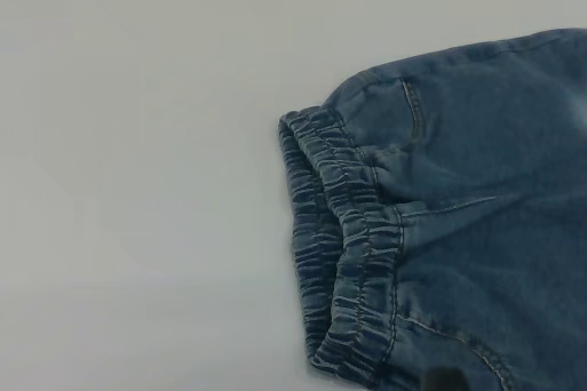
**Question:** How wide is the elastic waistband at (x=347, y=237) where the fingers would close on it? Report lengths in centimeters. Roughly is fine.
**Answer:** 7 cm.

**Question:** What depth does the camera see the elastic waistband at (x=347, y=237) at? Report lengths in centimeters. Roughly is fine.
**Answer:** 48 cm.

